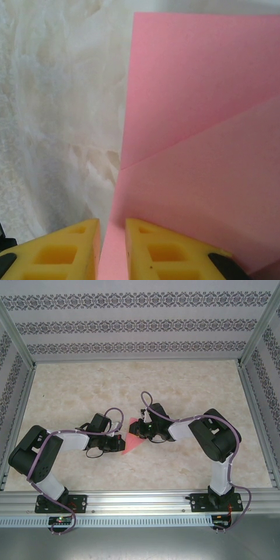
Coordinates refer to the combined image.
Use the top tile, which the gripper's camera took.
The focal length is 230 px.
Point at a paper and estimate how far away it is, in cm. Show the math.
Pixel: (205, 116)
Opposite edges: (198, 15), (198, 238)
Size in the image = 238 − 15 = 223 px
True size ≈ 6.5 cm
Depth = focal length × true size ÷ size in the image = 230 × 6.5 ÷ 223 = 6.7 cm
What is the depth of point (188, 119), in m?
0.068
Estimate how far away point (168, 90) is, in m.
0.072
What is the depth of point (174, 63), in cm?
6.9
